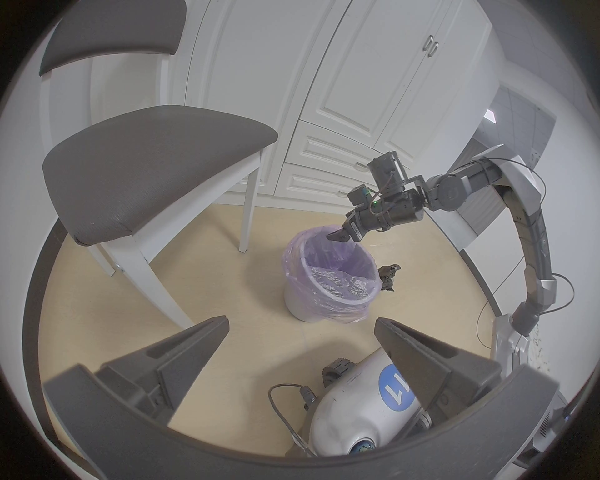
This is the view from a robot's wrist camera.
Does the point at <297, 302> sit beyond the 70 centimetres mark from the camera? no
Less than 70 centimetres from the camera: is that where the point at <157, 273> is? yes
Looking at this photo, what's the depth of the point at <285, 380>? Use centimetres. 36.3 centimetres
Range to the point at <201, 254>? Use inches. 20.7 inches
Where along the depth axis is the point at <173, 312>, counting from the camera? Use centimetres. 21.9 centimetres
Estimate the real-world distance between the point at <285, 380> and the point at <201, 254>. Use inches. 19.2 inches
